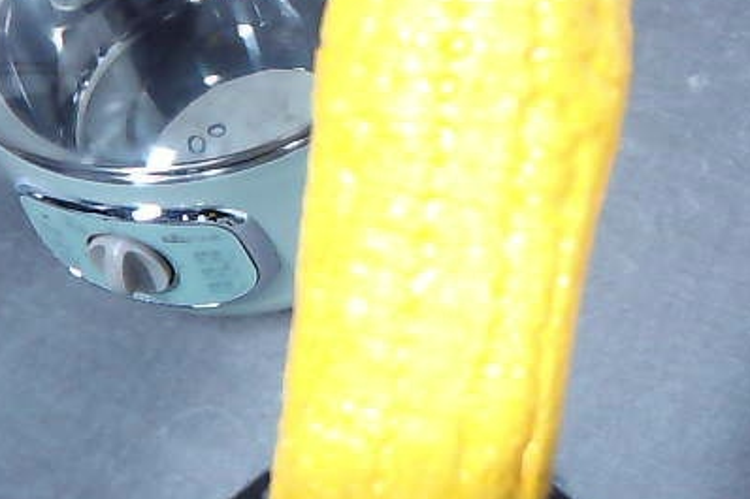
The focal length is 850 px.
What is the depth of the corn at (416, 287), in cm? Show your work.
Physical size: about 3.4 cm
Edge pixels: (298, 274), (579, 305)
Size in pixels = sqrt((579 - 298)^2 + (305 - 274)^2) = 283 px
Depth = focal length * physical size / size in pixels = 850 * 3.4 / 283 = 10.2 cm
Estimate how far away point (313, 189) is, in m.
0.10
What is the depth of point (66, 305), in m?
0.48
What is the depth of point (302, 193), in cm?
35.7
